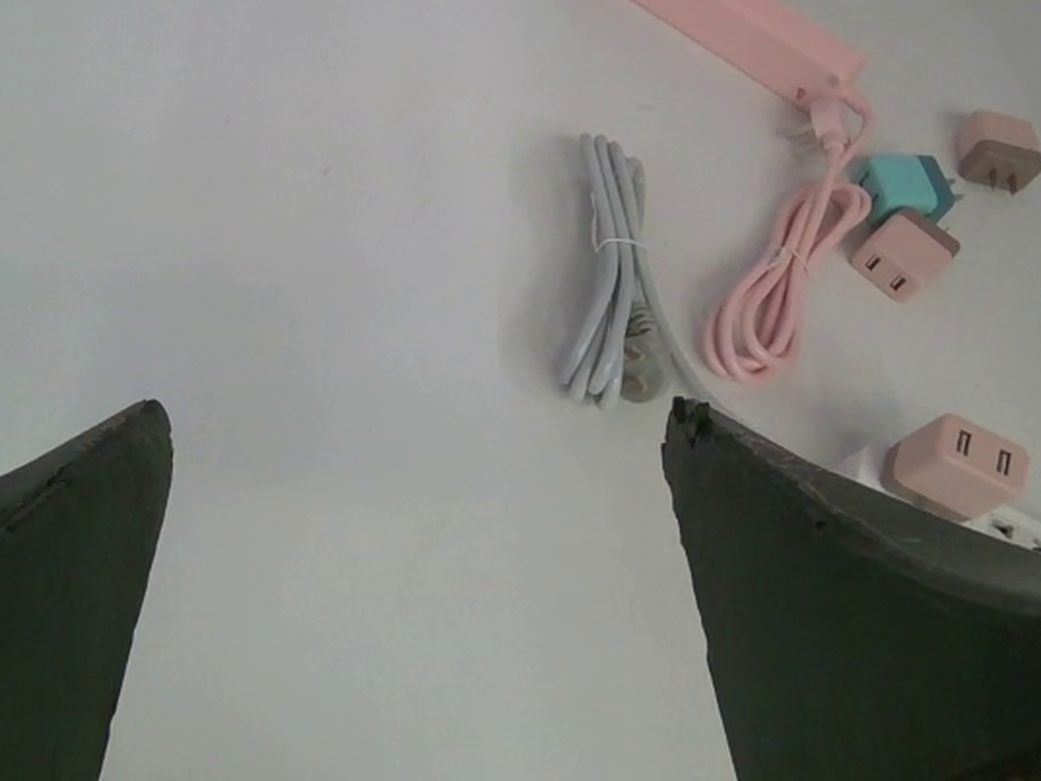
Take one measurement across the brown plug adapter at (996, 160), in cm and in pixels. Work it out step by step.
Actual size ≈ 4.7 cm
Edge pixels: (989, 184), (1011, 118)
Size in pixels = sqrt((1011 - 989)^2 + (184 - 118)^2) = 70 px
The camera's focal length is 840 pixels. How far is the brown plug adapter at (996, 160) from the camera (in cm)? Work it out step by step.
Depth = focal length * actual size / size in pixels = 840 * 4.7 / 70 = 56.4 cm
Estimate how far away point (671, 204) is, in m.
0.514
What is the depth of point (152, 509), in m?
0.138
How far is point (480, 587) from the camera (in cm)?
38.3
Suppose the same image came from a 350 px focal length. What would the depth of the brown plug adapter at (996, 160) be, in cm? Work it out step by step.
Depth = focal length * actual size / size in pixels = 350 * 4.7 / 70 = 23.5 cm
